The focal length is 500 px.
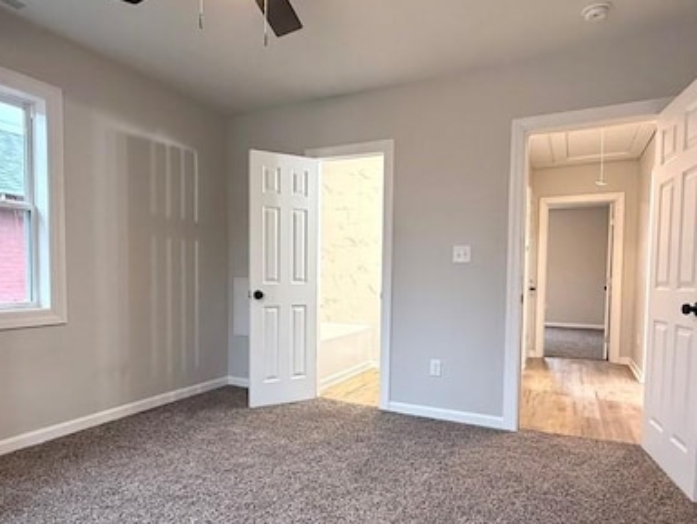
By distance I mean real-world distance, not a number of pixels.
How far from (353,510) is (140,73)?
3.19 m

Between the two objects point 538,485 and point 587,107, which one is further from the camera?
point 587,107

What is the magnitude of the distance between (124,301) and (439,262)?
226cm

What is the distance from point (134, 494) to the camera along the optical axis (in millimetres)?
2187

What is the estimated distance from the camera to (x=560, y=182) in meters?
6.49

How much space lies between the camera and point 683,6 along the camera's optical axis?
2775mm

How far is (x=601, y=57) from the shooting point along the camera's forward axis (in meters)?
3.18

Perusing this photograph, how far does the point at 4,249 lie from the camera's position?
110 inches

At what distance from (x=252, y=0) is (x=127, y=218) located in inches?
65.8

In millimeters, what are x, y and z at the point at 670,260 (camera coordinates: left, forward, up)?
(-1670, 2699, -4)

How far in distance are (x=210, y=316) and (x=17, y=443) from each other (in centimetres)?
180

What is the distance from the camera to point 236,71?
3.53 metres

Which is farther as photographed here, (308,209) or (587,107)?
(308,209)

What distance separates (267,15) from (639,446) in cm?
311

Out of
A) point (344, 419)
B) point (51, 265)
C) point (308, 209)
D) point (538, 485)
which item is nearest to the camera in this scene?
point (538, 485)

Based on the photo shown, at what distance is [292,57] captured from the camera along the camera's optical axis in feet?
10.9

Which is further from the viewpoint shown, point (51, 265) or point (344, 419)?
point (344, 419)

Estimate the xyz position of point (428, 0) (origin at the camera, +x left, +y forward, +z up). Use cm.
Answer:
(-39, 265, 131)

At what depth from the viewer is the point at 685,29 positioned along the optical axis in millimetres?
2969

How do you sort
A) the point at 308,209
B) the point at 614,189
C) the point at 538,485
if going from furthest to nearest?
the point at 614,189 > the point at 308,209 > the point at 538,485

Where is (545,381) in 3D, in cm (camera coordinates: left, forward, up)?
(-192, 492, -120)

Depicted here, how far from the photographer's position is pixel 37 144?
292cm

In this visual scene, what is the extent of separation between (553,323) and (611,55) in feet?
24.2
